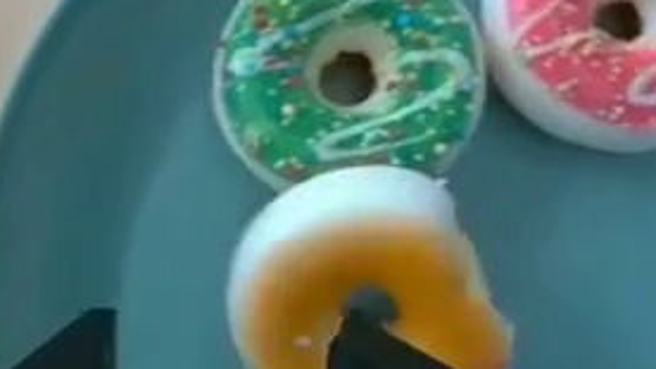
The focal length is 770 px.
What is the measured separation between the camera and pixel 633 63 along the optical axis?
146 millimetres

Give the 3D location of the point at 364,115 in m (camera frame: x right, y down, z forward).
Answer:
(0.006, -0.012, 0.141)

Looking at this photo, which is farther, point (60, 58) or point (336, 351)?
point (60, 58)

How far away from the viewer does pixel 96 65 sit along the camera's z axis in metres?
0.148

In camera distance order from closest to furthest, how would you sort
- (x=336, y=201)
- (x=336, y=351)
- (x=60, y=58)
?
(x=336, y=351) → (x=336, y=201) → (x=60, y=58)

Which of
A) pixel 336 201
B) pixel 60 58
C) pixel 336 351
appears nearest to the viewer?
pixel 336 351

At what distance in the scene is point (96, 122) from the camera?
14.9 cm

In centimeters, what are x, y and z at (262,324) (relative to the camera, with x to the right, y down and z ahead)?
(-1.1, 2.3, 12.4)

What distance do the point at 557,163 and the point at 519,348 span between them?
0.036 m

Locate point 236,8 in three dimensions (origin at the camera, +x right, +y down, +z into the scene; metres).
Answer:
(-0.019, -0.035, 0.156)

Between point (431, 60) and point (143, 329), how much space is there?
0.073 meters

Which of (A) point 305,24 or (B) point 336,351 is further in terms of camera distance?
(A) point 305,24

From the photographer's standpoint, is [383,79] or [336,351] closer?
[336,351]

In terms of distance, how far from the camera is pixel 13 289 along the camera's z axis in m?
0.137

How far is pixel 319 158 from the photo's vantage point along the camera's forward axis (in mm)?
138

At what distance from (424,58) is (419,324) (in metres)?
0.047

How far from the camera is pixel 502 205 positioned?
0.519ft

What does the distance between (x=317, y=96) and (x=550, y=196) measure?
0.050 metres

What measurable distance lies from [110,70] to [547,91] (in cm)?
8.1

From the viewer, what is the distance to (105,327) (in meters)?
0.093

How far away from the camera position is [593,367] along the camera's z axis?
15.5cm

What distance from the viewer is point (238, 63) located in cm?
13.9
